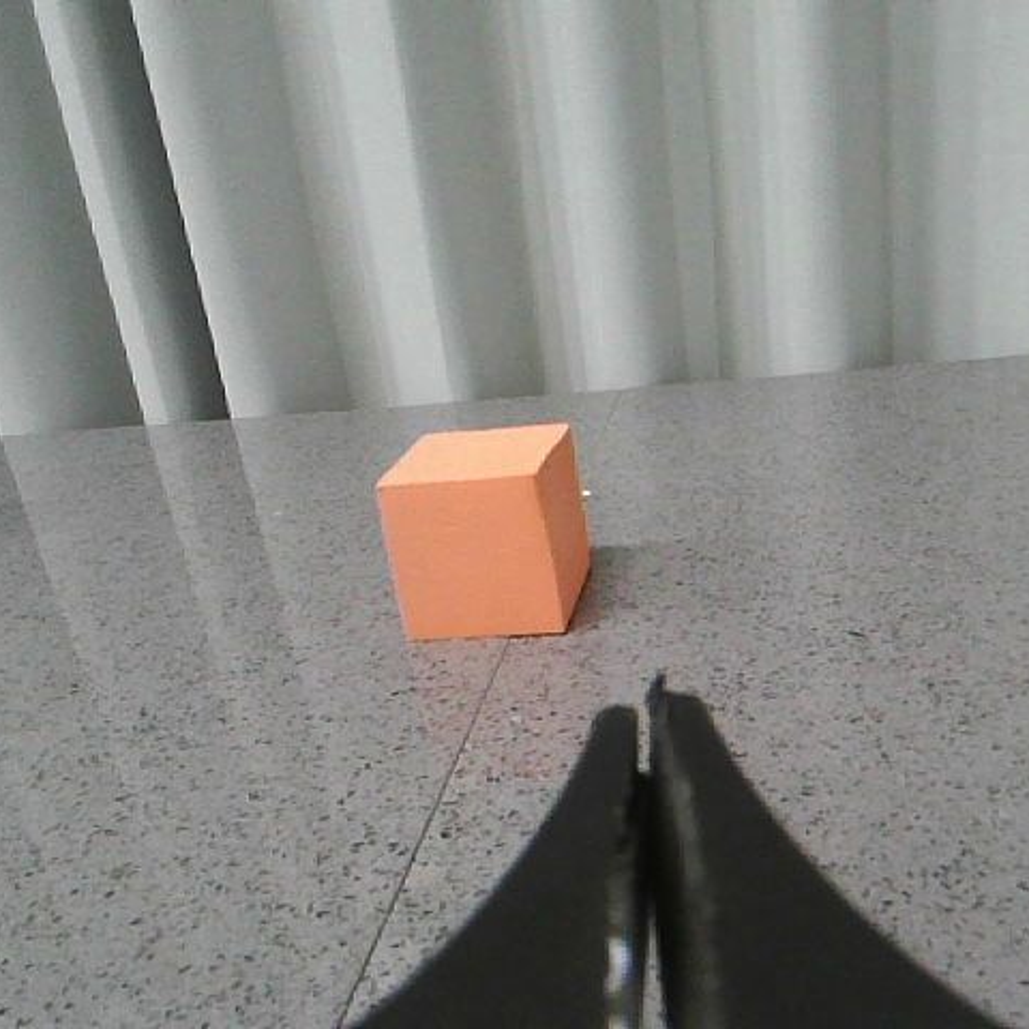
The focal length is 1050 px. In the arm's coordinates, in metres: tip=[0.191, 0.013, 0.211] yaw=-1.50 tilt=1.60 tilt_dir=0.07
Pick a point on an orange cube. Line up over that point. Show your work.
Orange cube: at (483, 534)
Going straight down, the gripper lands: below the image
Gap right in the image ≈ -0.066 m
Gap up in the image ≈ 0.248 m
Image right, in the arm's axes = (cos(yaw), sin(yaw)) = (cos(-1.50), sin(-1.50)) = (0.071, -0.997)
Image up, in the arm's axes = (-sin(yaw), cos(yaw)) = (0.997, 0.071)
Move = gap right × image right + gap up × image up = -0.066 × (0.071, -0.997) + 0.248 × (0.997, 0.071) = (0.243, 0.083) m
New position = tip + move = (0.191, 0.013) + (0.243, 0.083) = (0.434, 0.096) m
Distance to move = √(0.243² + 0.083²) = 0.257 m
Lined up to begin with (within 0.02 m)? 0.257 ≥ 0.02, so no
